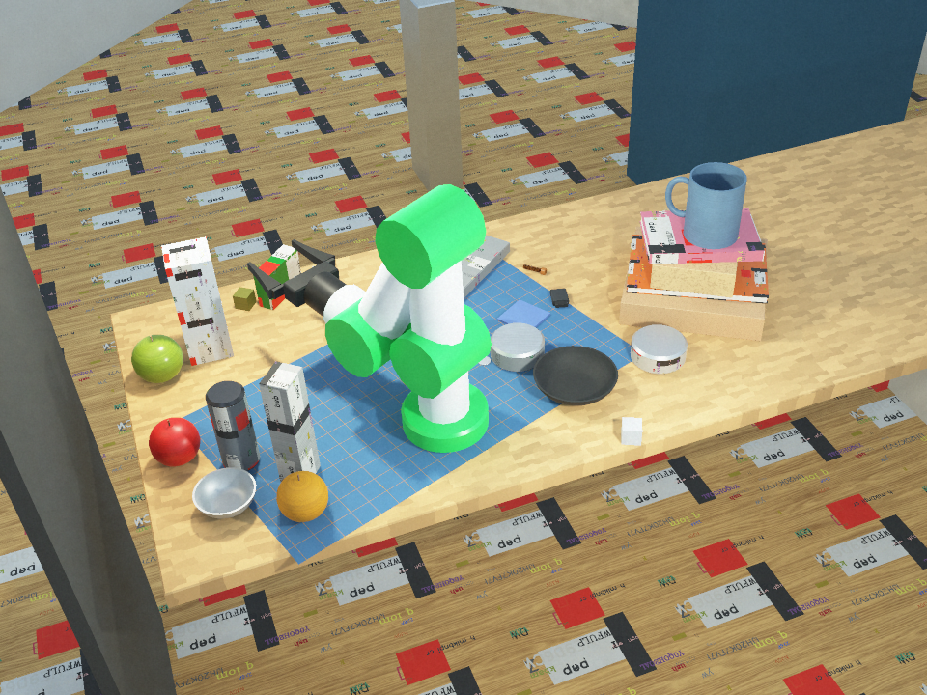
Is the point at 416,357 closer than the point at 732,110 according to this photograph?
Yes

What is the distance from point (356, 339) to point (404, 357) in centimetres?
7.0

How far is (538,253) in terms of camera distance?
185.7 cm

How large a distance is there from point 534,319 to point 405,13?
6.207 feet

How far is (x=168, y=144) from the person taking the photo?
12.837 ft

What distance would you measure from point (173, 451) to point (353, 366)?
27.5cm

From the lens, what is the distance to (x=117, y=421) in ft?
9.094

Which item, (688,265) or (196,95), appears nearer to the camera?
(688,265)

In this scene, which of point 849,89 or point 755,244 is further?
point 849,89

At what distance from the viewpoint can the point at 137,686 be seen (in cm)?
158.2

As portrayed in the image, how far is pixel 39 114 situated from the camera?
413.9cm

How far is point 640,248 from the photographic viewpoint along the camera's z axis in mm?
1757

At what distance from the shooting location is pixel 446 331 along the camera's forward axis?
138.1 centimetres

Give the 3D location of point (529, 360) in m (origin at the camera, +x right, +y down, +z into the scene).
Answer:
(0.101, 0.020, 1.602)

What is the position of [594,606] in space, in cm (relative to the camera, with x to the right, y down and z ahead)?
(28.3, 56.1, 226.8)

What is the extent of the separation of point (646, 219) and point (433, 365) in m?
0.525

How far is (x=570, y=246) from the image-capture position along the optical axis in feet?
6.132

